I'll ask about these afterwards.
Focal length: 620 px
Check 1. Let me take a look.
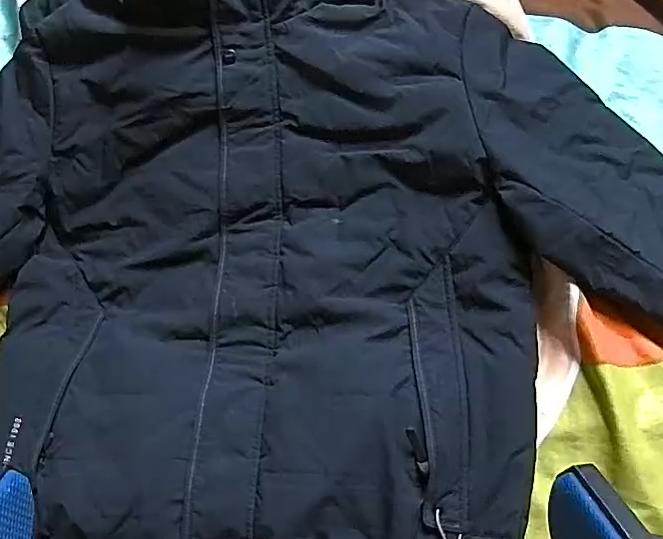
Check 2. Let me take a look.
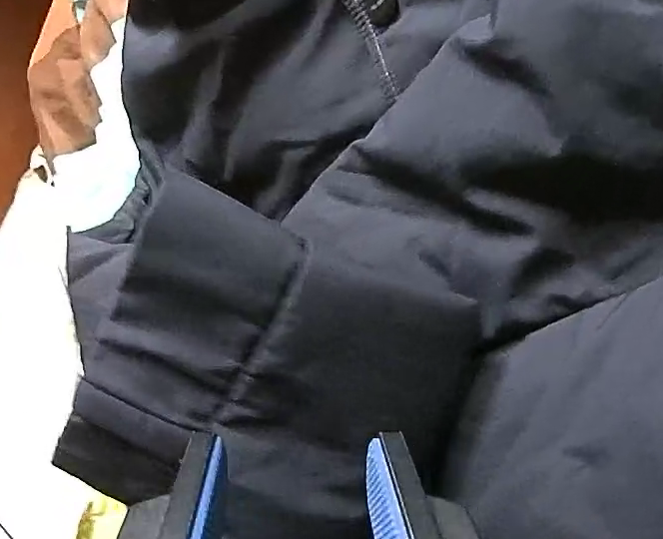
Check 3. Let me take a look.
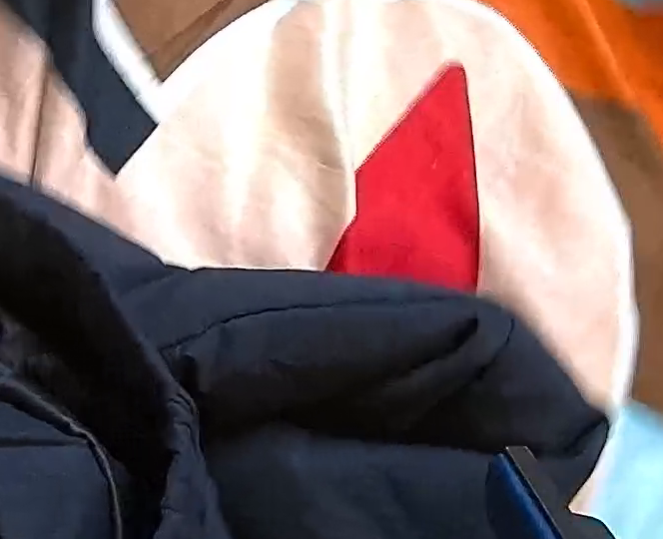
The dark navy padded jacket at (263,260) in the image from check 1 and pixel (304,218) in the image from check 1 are 5.6cm apart.
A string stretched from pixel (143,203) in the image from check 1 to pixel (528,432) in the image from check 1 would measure 43.0cm.
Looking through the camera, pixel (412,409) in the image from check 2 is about 18.2cm away.
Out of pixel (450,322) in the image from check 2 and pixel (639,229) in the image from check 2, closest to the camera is pixel (639,229) in the image from check 2.
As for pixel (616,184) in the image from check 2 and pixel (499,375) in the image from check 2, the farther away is pixel (499,375) in the image from check 2.
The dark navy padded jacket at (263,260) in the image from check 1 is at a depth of 57.7cm.
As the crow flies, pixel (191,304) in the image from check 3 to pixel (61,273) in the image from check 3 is 3.8cm.
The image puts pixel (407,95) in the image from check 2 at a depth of 18.6cm.
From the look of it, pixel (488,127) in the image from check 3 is 30.9cm from the camera.
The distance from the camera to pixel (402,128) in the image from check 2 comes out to 18.9cm.
